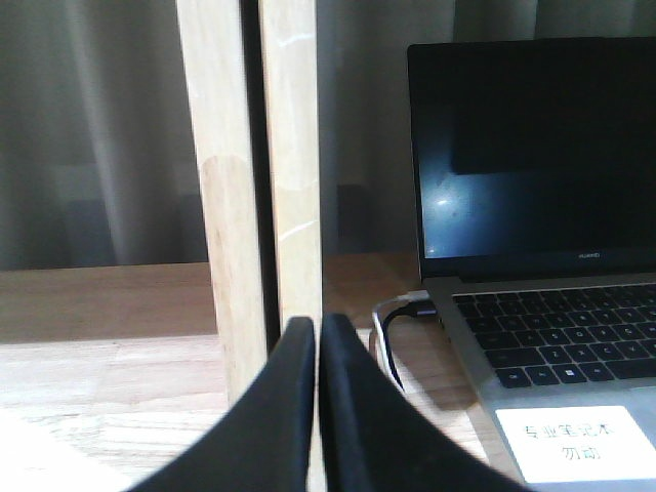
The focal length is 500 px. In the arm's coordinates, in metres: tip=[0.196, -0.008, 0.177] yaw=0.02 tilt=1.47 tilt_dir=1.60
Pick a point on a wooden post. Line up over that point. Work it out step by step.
Wooden post: pixel (292, 154)
Where the gripper would land: below the image
Gap right in the image ≈ -0.005 m
Gap up in the image ≈ 0.052 m
Image right, in the arm's axes = (cos(yaw), sin(yaw)) = (cos(0.02), sin(0.02)) = (1.000, 0.020)
Image up, in the arm's axes = (-sin(yaw), cos(yaw)) = (-0.020, 1.000)
Move = gap right × image right + gap up × image up = -0.005 × (1.000, 0.020) + 0.052 × (-0.020, 1.000) = (-0.006, 0.052) m
Target = tip + move = (0.196, -0.008) + (-0.006, 0.052) = (0.190, 0.044) m
Length of the move = √((-0.006)² + 0.052²) = 0.052 m
Lined up before the move (within 0.02 m)? 0.052 ≥ 0.02, so no
